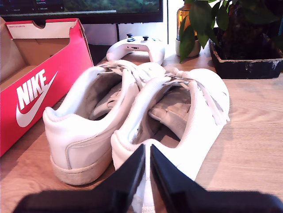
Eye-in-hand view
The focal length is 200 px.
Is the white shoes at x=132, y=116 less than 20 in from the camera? Yes
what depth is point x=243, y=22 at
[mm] 420
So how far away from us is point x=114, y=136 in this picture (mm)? 191
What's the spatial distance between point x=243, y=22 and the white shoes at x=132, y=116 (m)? 0.352
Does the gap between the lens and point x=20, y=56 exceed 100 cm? No
